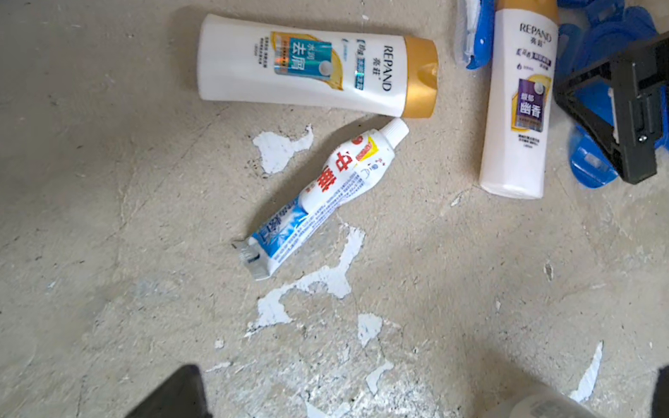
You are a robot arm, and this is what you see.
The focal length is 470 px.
1. Give me the depth of the white orange-capped plastic bottle @ column 315, row 66. (Unit: millimeters)
230 millimeters
2. How much farther from the camera is pixel column 452, row 231 than pixel column 610, row 65? (Unit: millimeters)
65 millimeters
3. What is the distance between the camera and pixel column 223, row 79? (Unit: millimeters)
228 millimeters
4. What's the depth to pixel column 530, row 225? (Unit: millimeters)
272 millimeters
